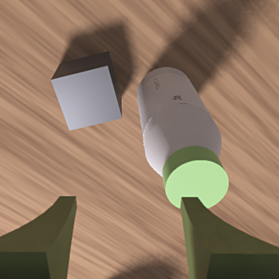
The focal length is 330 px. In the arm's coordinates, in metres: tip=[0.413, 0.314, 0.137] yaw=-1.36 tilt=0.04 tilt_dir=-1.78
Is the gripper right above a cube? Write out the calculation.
Cube: pixel (87, 91)
Spot straight below the gripper: (122, 79)
Gap right in the image: about -0.023 m
Gap up in the image: about 0.005 m (measured parallel to the ground, though from here the point appears below the landing spot)
Image right, in the arm's axes = (cos(yaw), sin(yaw)) = (cos(-1.36), sin(-1.36)) = (0.209, -0.978)
Image up, in the arm's axes = (-sin(yaw), cos(yaw)) = (0.978, 0.209)
Move = gap right * image right + gap up * image up = -0.023 * (0.209, -0.978) + 0.005 * (0.978, 0.209) = (0.000, 0.024) m
Target = tip + move = (0.413, 0.314) + (0.000, 0.024) = (0.413, 0.338) m
Distance to move = sqrt(0.000^2 + 0.024^2) = 0.024 m
Lined up (within 0.02 m)? 0.024 >= 0.02, so no
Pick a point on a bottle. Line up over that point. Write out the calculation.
Bottle: pixel (180, 138)
Spot straight below the gripper: (122, 79)
Gap right in the image: about 0.028 m
Gap up in the image: about 0.002 m
Image right, in the arm's axes = (cos(yaw), sin(yaw)) = (cos(-1.36), sin(-1.36)) = (0.209, -0.978)
Image up, in the arm's axes = (-sin(yaw), cos(yaw)) = (0.978, 0.209)
Move = gap right * image right + gap up * image up = 0.028 * (0.209, -0.978) + 0.002 * (0.978, 0.209) = (0.008, -0.027) m
Target = tip + move = (0.413, 0.314) + (0.008, -0.027) = (0.421, 0.287) m
Distance to move = sqrt(0.008^2 + (-0.027)^2) = 0.028 m
Lined up to begin with (within 0.02 m)? 0.028 >= 0.02, so no
